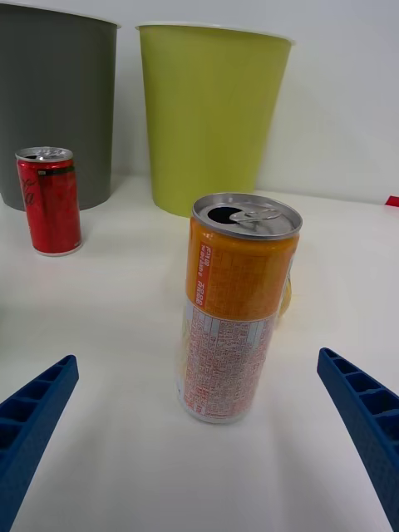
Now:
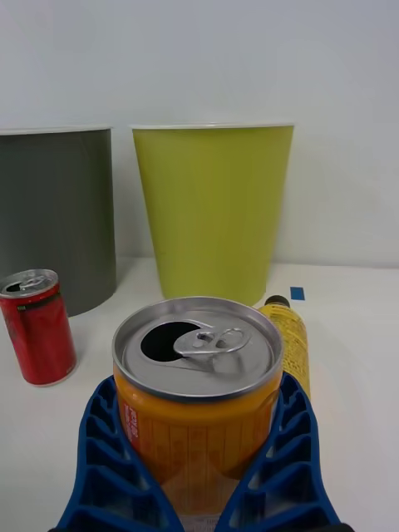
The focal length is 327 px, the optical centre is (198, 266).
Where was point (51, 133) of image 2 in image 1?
[68, 13]
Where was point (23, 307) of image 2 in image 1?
[44, 172]
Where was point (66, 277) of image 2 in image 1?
hidden
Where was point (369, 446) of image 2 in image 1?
[329, 306]
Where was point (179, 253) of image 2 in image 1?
[177, 158]
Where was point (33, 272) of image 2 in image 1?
[48, 148]
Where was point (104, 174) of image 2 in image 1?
[110, 74]
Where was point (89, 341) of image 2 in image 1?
[89, 230]
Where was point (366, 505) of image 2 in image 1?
[323, 335]
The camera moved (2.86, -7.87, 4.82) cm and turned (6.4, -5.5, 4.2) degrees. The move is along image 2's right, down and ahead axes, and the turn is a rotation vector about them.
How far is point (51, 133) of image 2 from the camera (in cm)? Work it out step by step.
Match in image 1: (68, 13)
Lens distortion: small
Corrected for the turn = (68, 13) rotated by (-6.4, 5.5, -4.2) degrees = (96, 82)
Parallax in y = 82 - 133 = -51 px
Pixels from centre = 82 - 266 = -184 px
Depth = (focal length · move down - pixels from centre · move ahead) / parallax = (327 · (-7.87) - (-184) · 4.82) / (-51) = (-2573.49 - (-886.88)) / (-51) = -1686.61 / (-51) = 33.1 cm
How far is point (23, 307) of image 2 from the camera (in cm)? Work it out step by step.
Match in image 1: (44, 172)
Lens distortion: small
Corrected for the turn = (44, 172) rotated by (-6.4, 5.5, -4.2) degrees = (79, 223)
Parallax in y = 223 - 307 = -84 px
Pixels from centre = 223 - 266 = -43 px
Depth = (focal length · move down - pixels from centre · move ahead) / parallax = (327 · (-7.87) - (-43) · 4.82) / (-84) = (-2573.49 - (-207.26)) / (-84) = -2366.23 / (-84) = 28.2 cm
